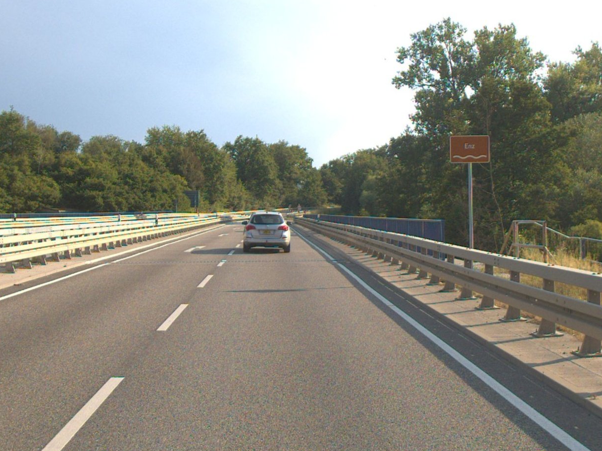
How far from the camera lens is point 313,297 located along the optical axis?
14.2 m

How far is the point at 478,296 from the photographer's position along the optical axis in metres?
13.5

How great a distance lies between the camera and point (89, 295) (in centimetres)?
1424

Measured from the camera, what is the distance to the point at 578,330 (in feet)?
31.5

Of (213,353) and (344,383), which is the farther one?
(213,353)

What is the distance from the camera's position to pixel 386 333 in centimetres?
1015

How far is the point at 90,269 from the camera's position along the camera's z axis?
804 inches

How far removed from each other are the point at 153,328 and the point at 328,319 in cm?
253

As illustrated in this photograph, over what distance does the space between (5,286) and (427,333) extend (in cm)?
920

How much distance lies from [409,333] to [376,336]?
1.73 ft

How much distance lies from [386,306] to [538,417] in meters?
6.98

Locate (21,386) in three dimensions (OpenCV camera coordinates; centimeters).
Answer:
(-237, 130, 675)

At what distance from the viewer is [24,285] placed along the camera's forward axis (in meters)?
15.8

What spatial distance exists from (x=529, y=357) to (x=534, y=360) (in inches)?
5.3

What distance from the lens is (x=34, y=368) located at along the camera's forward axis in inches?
300

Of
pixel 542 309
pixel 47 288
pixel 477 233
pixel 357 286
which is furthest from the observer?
pixel 477 233

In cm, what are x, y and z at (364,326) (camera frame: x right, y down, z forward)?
(85, 130, 1076)

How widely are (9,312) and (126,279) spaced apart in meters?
5.77

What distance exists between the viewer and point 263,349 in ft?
28.9

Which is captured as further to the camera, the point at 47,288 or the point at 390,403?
the point at 47,288

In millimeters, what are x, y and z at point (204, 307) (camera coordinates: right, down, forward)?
(-1536, 1234, 12657)

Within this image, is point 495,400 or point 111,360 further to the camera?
point 111,360

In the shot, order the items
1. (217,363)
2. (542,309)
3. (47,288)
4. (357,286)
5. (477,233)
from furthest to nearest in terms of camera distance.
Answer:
(477,233) → (357,286) → (47,288) → (542,309) → (217,363)
